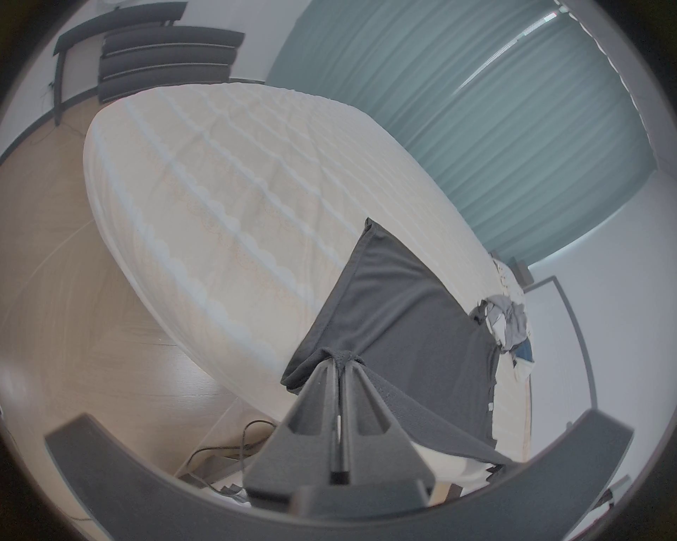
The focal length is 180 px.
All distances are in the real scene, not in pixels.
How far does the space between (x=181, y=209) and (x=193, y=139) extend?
14.3 centimetres

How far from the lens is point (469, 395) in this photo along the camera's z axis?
295mm

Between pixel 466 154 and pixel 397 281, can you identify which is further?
pixel 466 154

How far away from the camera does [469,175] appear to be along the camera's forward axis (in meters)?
1.213

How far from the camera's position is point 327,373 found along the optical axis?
0.256 ft

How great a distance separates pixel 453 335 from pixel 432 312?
0.301 ft

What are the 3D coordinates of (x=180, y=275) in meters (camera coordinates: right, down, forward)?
(-0.149, 0.005, 0.140)

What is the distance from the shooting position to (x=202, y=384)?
0.383 metres

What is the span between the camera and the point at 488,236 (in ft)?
4.599

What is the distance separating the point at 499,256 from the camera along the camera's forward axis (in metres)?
1.434

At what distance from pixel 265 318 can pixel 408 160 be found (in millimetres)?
1136

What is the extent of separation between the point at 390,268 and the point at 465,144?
158.0 cm

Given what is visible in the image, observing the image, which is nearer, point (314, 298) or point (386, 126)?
point (314, 298)

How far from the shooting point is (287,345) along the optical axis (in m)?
0.169

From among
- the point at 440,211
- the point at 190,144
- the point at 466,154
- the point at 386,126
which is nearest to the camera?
the point at 190,144

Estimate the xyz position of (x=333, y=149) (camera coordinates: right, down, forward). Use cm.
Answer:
(-1.1, -31.4, 41.8)

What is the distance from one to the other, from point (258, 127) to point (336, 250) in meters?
0.310

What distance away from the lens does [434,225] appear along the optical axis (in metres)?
0.594

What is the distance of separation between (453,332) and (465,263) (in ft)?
1.417

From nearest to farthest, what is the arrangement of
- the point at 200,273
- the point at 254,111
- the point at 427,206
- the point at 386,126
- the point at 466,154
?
the point at 200,273, the point at 254,111, the point at 427,206, the point at 466,154, the point at 386,126

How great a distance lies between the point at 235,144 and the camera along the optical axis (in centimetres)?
23.7

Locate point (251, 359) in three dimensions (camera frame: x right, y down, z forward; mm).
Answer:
(-81, 84, 152)
